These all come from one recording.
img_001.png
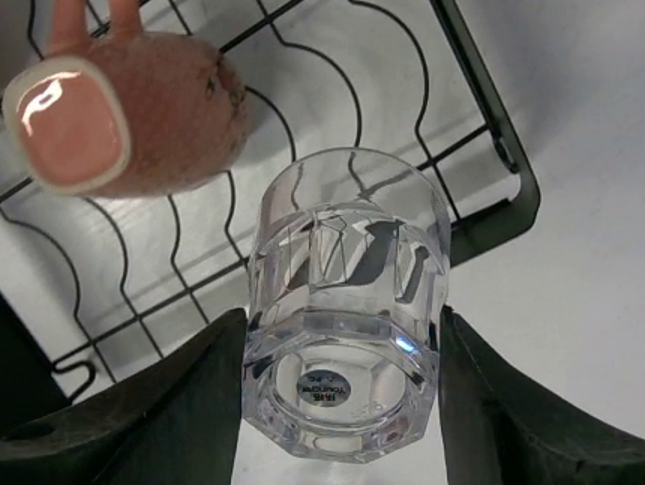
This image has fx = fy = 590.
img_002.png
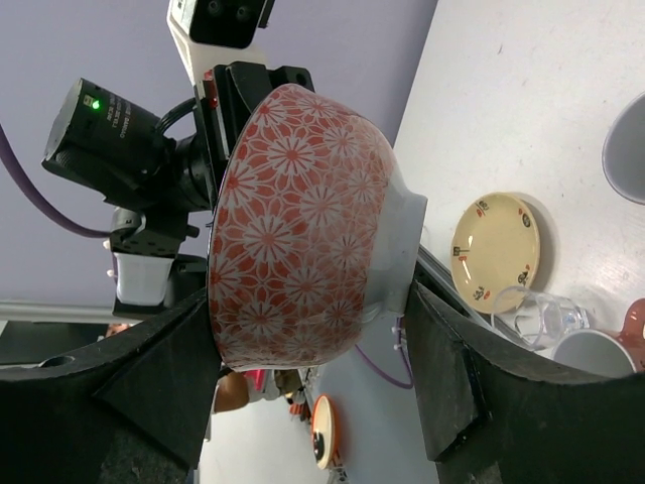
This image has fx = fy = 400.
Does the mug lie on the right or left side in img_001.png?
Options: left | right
left
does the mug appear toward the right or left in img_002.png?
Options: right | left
right
